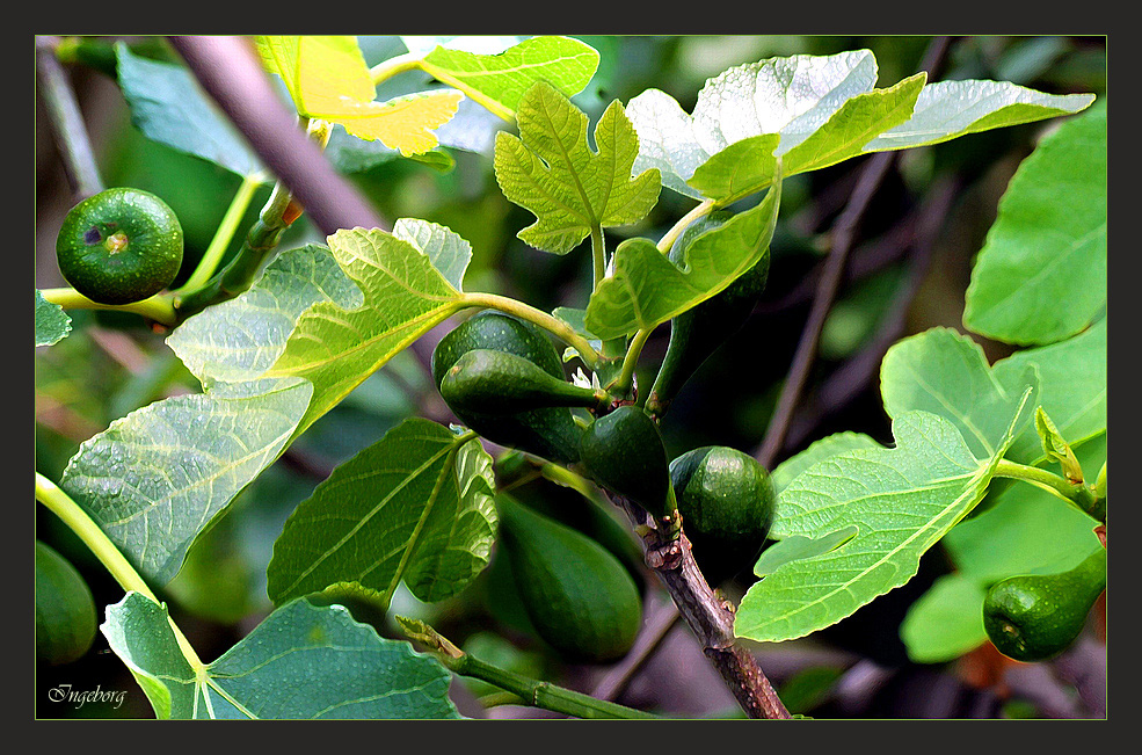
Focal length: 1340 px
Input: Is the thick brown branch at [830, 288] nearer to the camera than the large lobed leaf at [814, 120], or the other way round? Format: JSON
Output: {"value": "large lobed leaf"}
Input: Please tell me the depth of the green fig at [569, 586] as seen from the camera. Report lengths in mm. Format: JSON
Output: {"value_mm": 410}
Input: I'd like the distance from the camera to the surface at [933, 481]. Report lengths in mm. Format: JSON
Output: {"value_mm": 360}
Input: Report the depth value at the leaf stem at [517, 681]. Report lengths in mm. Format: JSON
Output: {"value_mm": 381}
